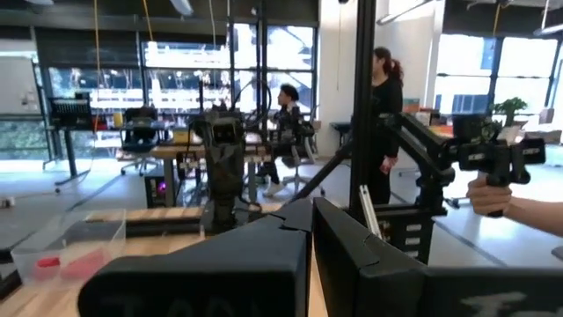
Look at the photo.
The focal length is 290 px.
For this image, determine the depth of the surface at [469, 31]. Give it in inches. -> ~180.0in.
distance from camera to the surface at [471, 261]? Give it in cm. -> ~220.6cm.
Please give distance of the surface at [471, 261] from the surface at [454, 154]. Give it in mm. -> ~1932mm.
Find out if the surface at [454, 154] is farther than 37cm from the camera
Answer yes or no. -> Yes.
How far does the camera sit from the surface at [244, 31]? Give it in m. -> ~4.187m.
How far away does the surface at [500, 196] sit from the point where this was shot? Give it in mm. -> ~634mm.
